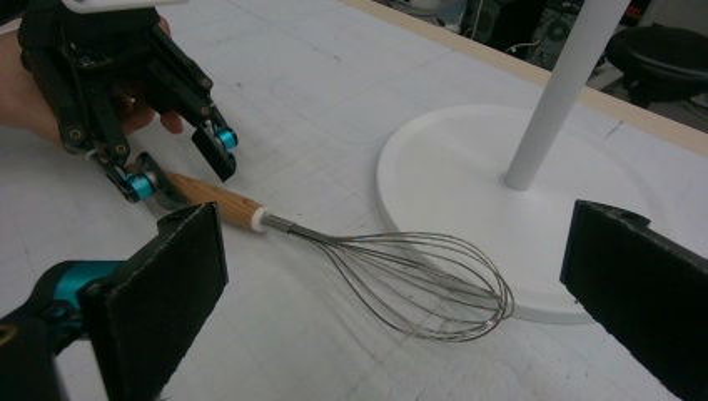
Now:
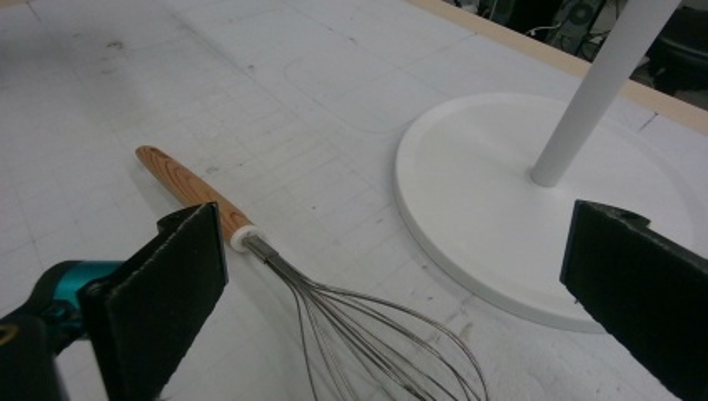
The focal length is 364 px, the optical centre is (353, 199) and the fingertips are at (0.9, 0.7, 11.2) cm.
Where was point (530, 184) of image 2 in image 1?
[504, 189]
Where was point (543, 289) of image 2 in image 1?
[517, 285]
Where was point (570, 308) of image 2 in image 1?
[544, 302]
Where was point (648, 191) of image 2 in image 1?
[614, 192]
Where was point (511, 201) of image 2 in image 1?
[486, 204]
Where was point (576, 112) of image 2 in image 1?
[542, 118]
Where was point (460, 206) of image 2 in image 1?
[437, 210]
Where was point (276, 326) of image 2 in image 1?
[270, 321]
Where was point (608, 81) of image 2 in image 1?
[569, 87]
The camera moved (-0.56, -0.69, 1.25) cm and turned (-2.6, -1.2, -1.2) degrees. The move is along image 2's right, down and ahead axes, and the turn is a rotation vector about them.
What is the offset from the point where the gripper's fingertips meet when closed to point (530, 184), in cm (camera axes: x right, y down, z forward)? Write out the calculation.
Match in image 1: (504, 189)
Lens distortion: small
With the camera's turn undone = (504, 189) rotated by (2.6, 1.2, 1.2) degrees = (514, 176)
Parallax in x = 514 − 530 = -16 px
Pixels from centre = 514 − 353 = 161 px
Depth = (focal length × move right − pixels from centre × move ahead) ÷ parallax = (364 × (-0.56) − 161 × 1.25) ÷ (-16) = (-203.84 − 201.25) ÷ (-16) = -405.09 ÷ (-16) = 25.3 cm
Right of the camera = (x − centre x) × depth ÷ focal length = (530 − 353) × 25.3 ÷ 364 = 12.3 cm
Down from the camera = (y − centre y) × depth ÷ focal length = (184 − 199) × 25.3 ÷ 364 = -1.0 cm
Offset = (right, down, depth) − fingertips = (12.3, -1.0, 25.3) − (0.9, 0.7, 11.2) = (11.4, -1.7, 14.1) cm
Is that point where the fingertips would close? no
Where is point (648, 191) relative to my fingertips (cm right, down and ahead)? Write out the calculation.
Match in image 1: (614, 192)
Lens distortion: small
With the camera's turn undone = (614, 192) rotated by (2.6, 1.2, 1.2) degrees = (626, 181)
Parallax in x = 626 − 648 = -22 px
Pixels from centre = 626 − 353 = 273 px
Depth = (focal length × move right − pixels from centre × move ahead) ÷ parallax = (364 × (-0.56) − 273 × 1.25) ÷ (-22) = (-203.84 − 341.25) ÷ (-22) = -545.09 ÷ (-22) = 24.8 cm
Right of the camera ≈ 20.3 cm
Down from the camera ≈ -0.6 cm
Offset = (right, down, depth) − fingertips = (20.3, -0.6, 24.8) − (0.9, 0.7, 11.2) = (19.4, -1.3, 13.6) cm
Is that point where the fingertips would close? no
